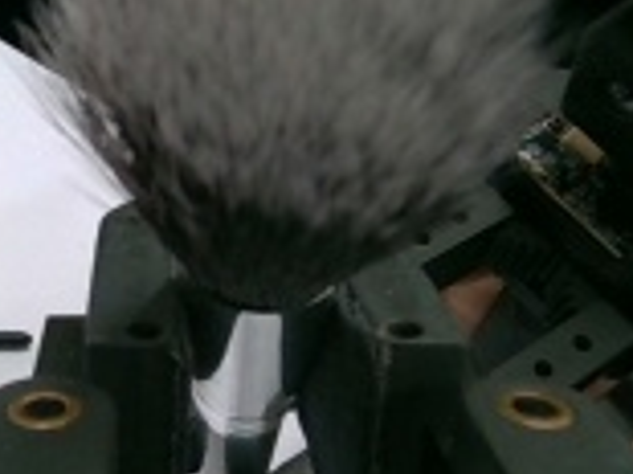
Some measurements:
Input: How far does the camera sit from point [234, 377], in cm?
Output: 8.9 cm.
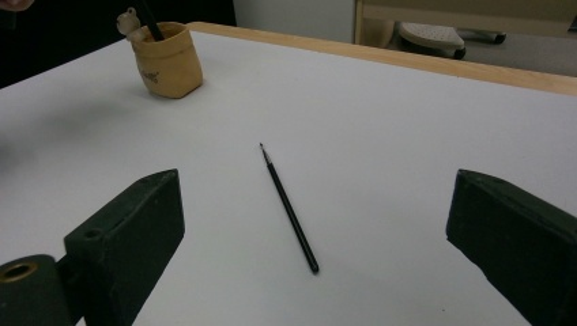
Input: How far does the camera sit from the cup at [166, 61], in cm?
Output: 36.4 cm.
